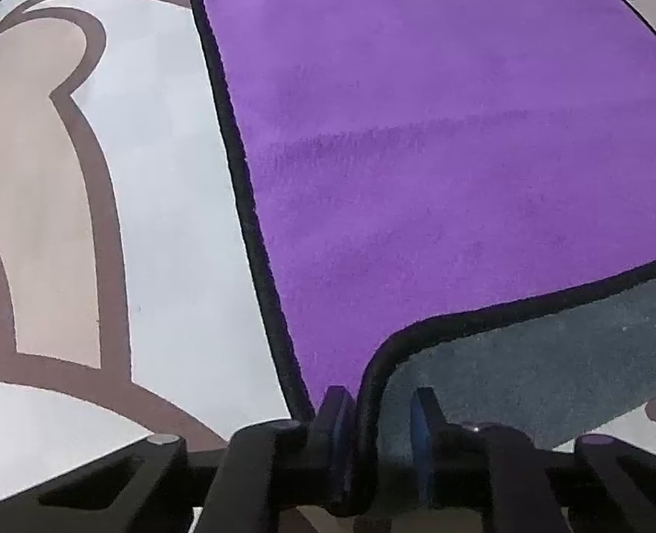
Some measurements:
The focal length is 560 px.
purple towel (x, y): (481, 145)
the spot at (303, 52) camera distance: 260 mm
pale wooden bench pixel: Pale wooden bench not found
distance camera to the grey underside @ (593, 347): 173 mm
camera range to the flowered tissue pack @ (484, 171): No flowered tissue pack in view
